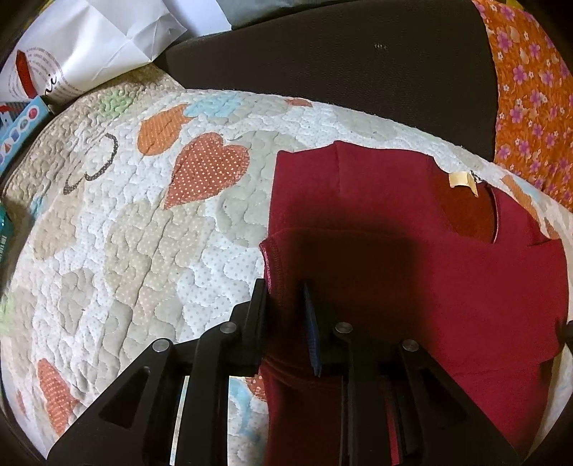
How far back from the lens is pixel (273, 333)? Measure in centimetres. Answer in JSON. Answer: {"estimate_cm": 10.3}
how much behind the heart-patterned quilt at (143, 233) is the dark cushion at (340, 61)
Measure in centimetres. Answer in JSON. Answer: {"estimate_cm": 6.6}
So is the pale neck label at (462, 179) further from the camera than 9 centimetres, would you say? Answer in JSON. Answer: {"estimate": true}
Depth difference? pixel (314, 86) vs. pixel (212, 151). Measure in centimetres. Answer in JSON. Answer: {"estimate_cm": 6.8}
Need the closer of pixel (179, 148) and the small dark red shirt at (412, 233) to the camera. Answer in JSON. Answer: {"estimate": "small dark red shirt at (412, 233)"}
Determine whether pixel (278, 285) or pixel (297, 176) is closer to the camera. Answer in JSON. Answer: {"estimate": "pixel (278, 285)"}
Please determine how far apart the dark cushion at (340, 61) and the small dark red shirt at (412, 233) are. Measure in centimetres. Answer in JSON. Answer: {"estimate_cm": 26.3}
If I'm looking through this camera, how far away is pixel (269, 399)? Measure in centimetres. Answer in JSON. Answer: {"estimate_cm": 11.2}
